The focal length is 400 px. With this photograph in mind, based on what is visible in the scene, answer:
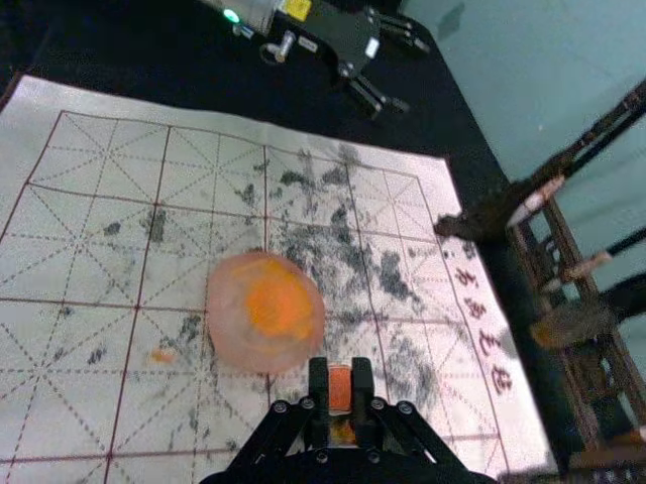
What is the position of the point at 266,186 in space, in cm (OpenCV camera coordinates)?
(-5.4, -5.7, 40.3)

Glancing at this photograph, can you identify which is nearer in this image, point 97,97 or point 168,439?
point 168,439

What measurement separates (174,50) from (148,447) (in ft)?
1.428

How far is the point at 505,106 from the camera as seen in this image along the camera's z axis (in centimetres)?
59.0

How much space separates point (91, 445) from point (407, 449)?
210 mm

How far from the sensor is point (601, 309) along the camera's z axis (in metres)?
0.280

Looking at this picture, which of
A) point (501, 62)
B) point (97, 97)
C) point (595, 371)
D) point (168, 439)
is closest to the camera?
point (168, 439)

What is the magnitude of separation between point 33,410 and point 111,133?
0.820ft

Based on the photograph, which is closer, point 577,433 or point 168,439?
point 168,439

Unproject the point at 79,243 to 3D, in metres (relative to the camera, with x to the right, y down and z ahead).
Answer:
(-0.188, 0.001, 0.307)

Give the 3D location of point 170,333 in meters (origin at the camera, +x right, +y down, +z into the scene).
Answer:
(-0.111, 0.067, 0.293)

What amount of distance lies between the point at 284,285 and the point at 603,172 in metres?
0.384

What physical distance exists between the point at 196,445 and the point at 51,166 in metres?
0.261

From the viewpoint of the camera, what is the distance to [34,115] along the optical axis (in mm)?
362

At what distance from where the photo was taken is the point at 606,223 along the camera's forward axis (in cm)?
43.4

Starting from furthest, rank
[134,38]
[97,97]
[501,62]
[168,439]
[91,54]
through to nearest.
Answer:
[501,62], [134,38], [91,54], [97,97], [168,439]

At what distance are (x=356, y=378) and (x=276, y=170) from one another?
30.2cm

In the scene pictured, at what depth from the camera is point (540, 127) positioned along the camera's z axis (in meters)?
0.528

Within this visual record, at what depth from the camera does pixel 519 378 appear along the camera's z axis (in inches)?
14.62

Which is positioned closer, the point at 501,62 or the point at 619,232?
the point at 619,232

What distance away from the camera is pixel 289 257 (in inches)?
14.40

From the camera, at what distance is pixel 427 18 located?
80.1cm

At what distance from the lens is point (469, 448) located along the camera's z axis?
0.317 m
